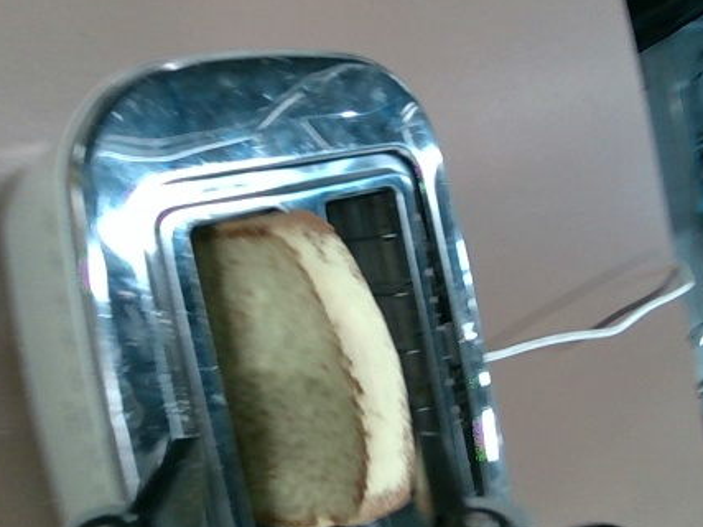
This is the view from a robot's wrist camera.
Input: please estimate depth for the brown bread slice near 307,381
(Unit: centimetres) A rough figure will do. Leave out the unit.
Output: 19
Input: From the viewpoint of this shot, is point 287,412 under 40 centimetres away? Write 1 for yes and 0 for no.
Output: 1
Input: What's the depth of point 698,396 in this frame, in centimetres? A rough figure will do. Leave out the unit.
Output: 71
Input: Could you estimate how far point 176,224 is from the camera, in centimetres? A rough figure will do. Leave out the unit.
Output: 20
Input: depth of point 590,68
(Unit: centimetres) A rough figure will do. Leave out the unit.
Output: 63
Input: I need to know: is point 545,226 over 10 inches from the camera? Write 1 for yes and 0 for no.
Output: 1
